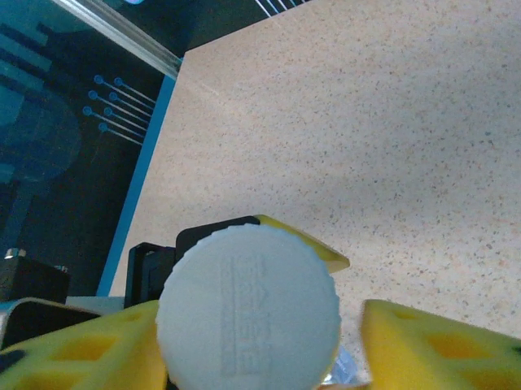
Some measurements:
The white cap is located 1.1 in from the end effector's fingertips.
